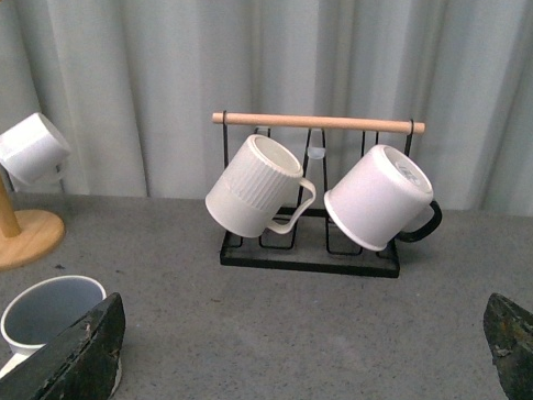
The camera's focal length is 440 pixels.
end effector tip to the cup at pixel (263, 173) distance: 374 millimetres
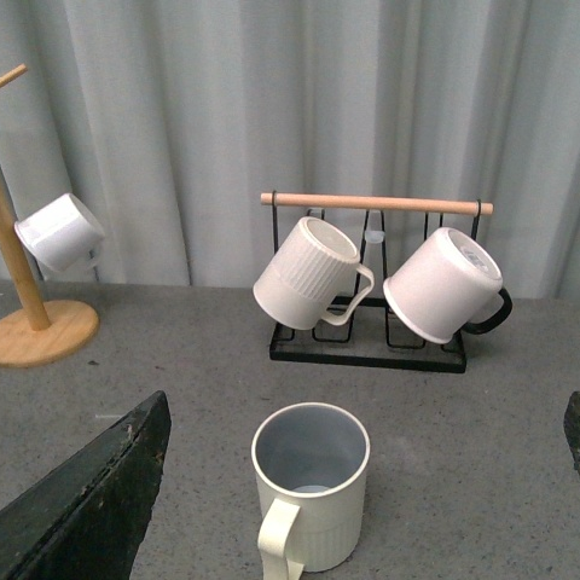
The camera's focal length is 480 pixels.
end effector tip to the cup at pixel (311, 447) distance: 303 millimetres
